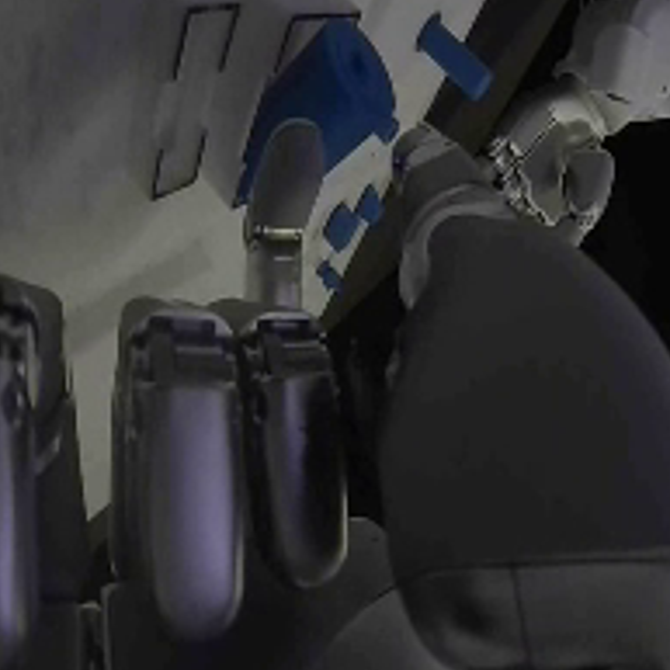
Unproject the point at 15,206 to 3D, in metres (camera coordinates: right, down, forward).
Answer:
(-0.087, -0.025, 0.108)

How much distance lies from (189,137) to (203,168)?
1.6 centimetres

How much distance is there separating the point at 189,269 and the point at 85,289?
2.17 inches

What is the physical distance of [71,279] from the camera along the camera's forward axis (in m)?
0.148

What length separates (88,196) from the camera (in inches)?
5.08

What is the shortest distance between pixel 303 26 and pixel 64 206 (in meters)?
0.084

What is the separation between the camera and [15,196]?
10.5 cm

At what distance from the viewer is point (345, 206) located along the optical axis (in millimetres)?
305

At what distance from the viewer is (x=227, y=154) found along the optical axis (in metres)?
0.150

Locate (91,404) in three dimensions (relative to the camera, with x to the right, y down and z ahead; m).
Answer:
(-0.107, 0.027, 0.192)

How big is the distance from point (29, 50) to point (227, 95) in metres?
0.060

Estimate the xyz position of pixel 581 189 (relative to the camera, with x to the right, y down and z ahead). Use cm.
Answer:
(19.1, -8.6, 32.4)

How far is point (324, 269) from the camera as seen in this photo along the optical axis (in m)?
0.344

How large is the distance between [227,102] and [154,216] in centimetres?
5.3

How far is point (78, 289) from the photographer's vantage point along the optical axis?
154 mm

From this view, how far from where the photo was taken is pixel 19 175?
10.2 cm

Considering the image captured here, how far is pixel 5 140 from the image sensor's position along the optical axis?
0.301 ft

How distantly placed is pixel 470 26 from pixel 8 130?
11.75 inches
